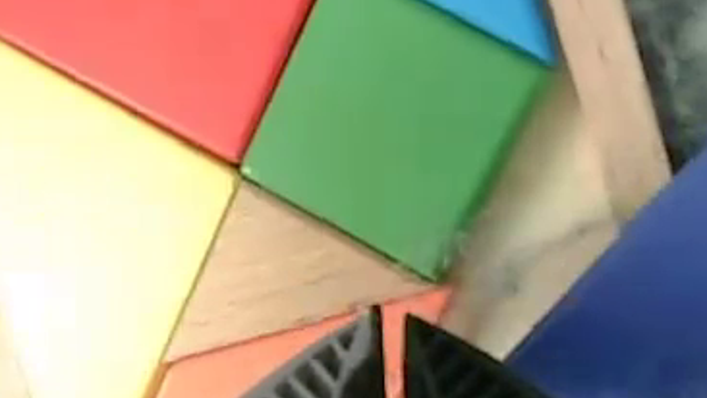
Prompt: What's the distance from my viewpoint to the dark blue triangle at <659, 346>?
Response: 122 mm.

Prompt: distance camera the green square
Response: 126 mm.

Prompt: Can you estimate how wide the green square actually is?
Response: 34 mm.

